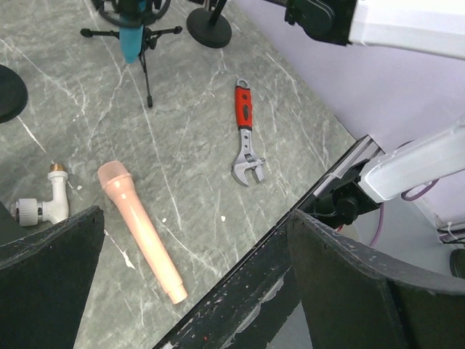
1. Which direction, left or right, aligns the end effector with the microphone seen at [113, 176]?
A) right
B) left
B) left
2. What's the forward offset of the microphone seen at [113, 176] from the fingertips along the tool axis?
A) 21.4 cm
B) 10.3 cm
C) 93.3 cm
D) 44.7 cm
A) 21.4 cm
